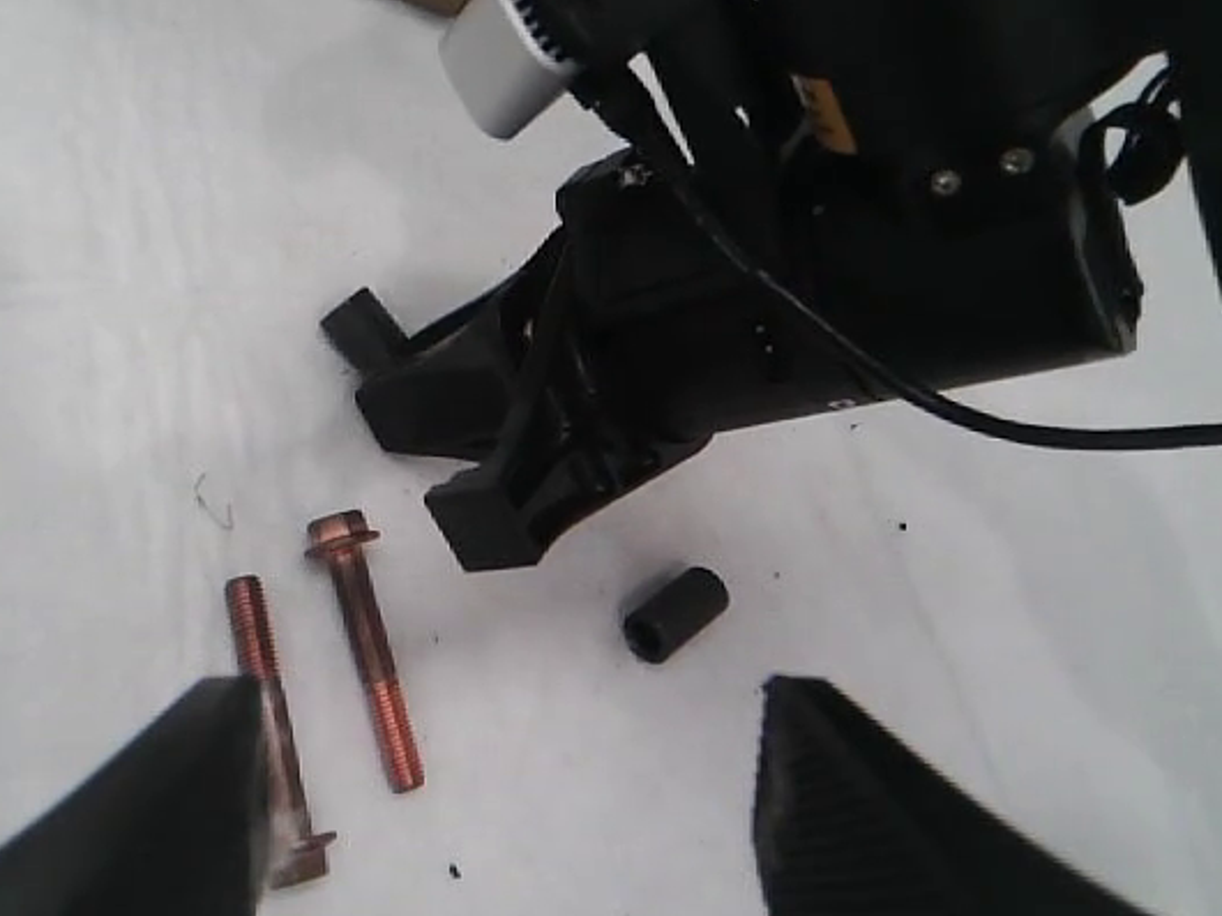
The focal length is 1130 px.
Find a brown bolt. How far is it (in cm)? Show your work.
Location: (340, 534)
Edge pixels: (336, 514), (388, 779)
Span in the image = √((388 - 336)² + (779 - 514)²) = 270 px
Real span ≈ 7.1 cm
Distance = focal length × real span / span in the image = 1130 × 7.1 / 270 = 29.7 cm
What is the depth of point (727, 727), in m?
0.37
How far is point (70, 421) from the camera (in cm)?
28.5
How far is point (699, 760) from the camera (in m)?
0.36
